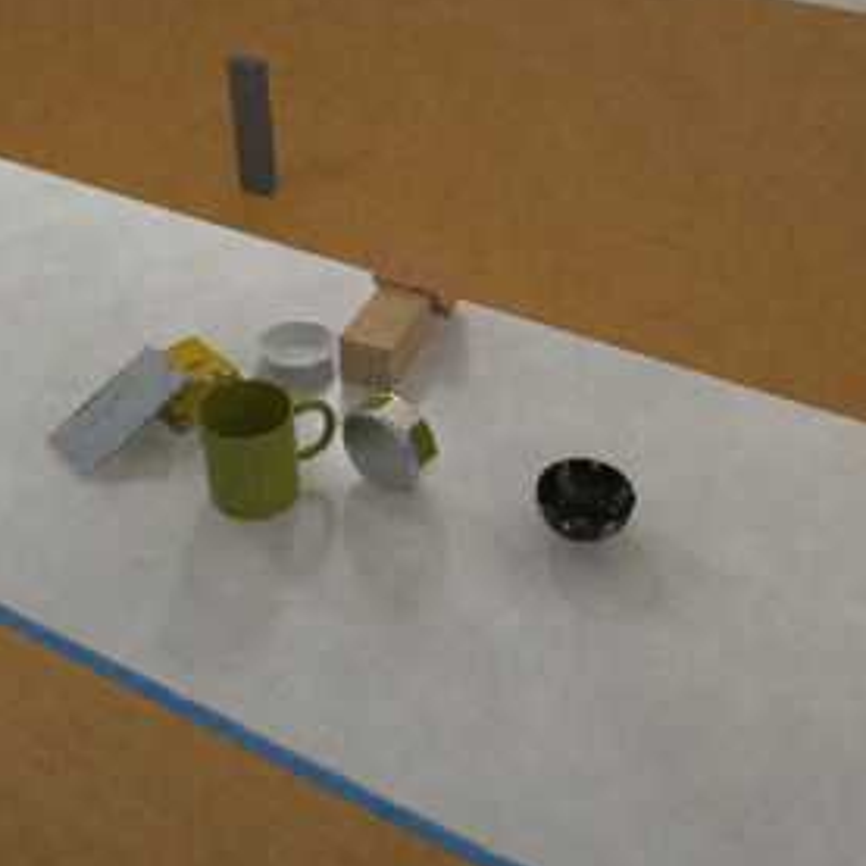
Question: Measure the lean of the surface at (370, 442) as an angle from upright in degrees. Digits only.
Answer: 0

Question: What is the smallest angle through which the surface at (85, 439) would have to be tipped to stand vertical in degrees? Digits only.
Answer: 67

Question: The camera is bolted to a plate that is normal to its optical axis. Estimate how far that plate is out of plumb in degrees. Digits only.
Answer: 41

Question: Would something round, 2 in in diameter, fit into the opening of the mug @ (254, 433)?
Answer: yes

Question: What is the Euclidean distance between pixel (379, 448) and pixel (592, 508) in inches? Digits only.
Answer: 8

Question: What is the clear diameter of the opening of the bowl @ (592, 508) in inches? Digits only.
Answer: 3

